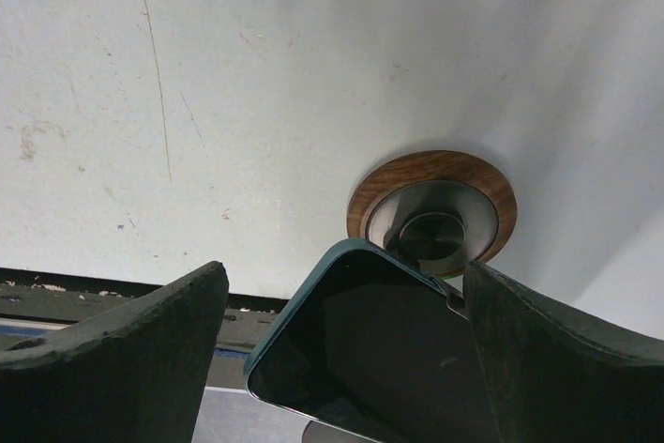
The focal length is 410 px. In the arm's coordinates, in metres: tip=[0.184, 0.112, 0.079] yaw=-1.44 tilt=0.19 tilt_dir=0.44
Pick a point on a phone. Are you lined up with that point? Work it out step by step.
Phone: at (362, 362)
Spot straight below the gripper: (342, 266)
Offset right in the picture ~ 0.008 m
Offset up in the picture ~ -0.030 m
Picture right, in the arm's axes = (cos(yaw), sin(yaw)) = (cos(-1.44), sin(-1.44)) = (0.130, -0.991)
Picture up, in the arm's axes = (-sin(yaw), cos(yaw)) = (0.991, 0.130)
Move = offset right * picture right + offset up * picture up = 0.008 * (0.130, -0.991) + (-0.030) * (0.991, 0.130) = (-0.029, -0.012) m
Goal = tip + move = (0.184, 0.112) + (-0.029, -0.012) = (0.155, 0.100) m
Distance to move = sqrt((-0.029)**2 + (-0.012)**2) = 0.031 m
Lined up (within 0.02 m)? 0.031 >= 0.02, so no
